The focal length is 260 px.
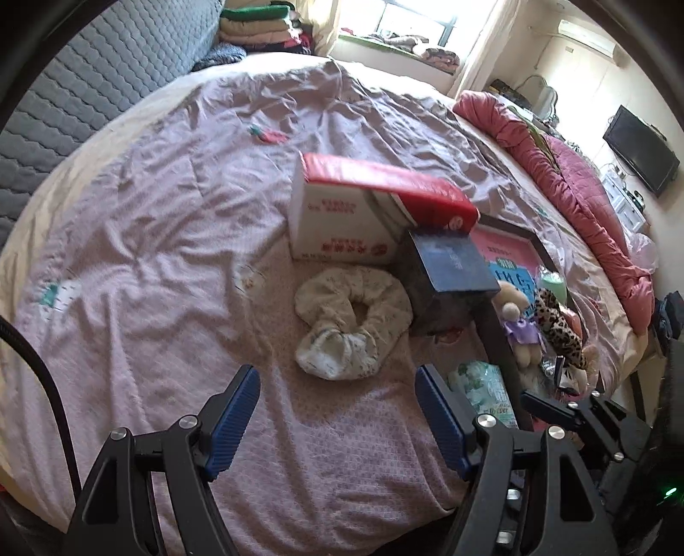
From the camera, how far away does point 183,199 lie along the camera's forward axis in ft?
0.779

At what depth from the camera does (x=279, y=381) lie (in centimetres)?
17.1

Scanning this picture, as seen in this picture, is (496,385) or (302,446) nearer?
(302,446)

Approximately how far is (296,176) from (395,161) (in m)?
0.263

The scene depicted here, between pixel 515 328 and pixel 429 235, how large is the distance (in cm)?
11.8

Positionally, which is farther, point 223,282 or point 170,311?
point 223,282

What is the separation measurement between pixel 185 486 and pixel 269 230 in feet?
0.764

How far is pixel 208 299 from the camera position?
0.185 meters

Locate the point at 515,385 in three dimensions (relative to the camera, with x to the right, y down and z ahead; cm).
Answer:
(15.8, 7.7, 18.9)

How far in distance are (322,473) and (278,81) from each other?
695mm

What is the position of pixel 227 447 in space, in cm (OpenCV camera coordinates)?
(-3.8, 5.0, 7.3)

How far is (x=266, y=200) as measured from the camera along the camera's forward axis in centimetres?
26.7

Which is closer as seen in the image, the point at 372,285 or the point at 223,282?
the point at 223,282

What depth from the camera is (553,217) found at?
1.883ft

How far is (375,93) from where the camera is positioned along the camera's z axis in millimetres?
624

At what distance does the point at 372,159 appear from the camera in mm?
381

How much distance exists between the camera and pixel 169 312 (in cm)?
16.9
